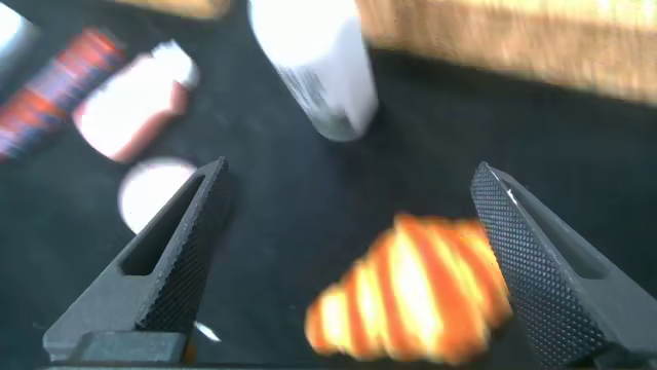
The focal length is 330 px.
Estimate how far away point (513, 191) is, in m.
0.10
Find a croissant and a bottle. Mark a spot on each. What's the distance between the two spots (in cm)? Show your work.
Croissant: at (414, 307), depth ≈ 18.2 cm
Bottle: at (306, 30), depth ≈ 16.8 cm
Difference across the image ≈ 15.6 cm
Depth difference = 18.2 - 16.8 = 1.4 cm
Straight-line distance = √(difference across the image² + depth difference²) = √(15.6² + 1.4²) = 15.7 cm
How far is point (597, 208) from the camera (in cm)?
20.9
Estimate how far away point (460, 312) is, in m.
0.18
